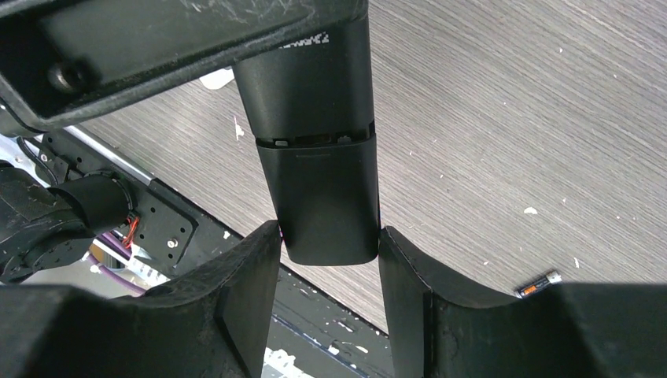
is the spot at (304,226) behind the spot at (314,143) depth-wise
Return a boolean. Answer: True
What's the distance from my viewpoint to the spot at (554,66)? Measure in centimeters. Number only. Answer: 26.2
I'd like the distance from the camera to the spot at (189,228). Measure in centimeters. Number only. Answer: 37.0
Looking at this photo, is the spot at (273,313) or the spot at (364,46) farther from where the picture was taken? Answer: spot at (273,313)
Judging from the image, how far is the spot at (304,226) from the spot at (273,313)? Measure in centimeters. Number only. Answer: 29.8
